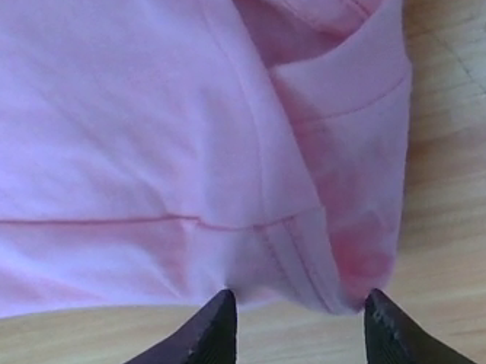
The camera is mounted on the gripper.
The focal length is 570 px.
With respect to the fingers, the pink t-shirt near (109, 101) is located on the left.
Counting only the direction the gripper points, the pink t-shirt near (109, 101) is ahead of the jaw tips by 3.2 cm.
